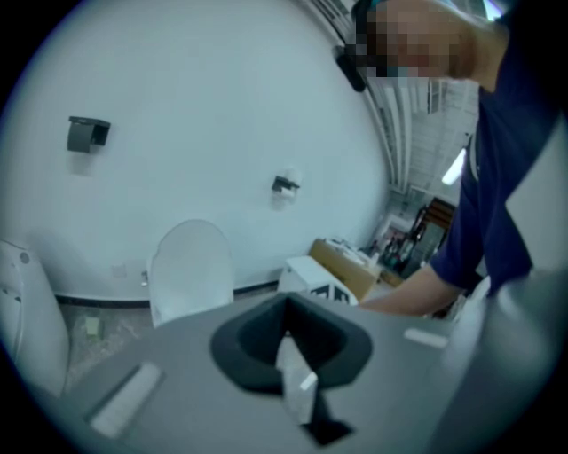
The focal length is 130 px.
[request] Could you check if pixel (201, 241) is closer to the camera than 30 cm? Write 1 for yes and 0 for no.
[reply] 0
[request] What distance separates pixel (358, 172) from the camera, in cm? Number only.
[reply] 159.6
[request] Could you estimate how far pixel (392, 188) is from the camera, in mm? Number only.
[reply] 3113
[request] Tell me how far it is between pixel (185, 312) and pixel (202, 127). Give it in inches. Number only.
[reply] 32.9
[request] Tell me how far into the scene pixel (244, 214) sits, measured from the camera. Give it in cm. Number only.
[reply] 83.5
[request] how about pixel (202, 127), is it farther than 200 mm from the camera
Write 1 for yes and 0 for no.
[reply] 1
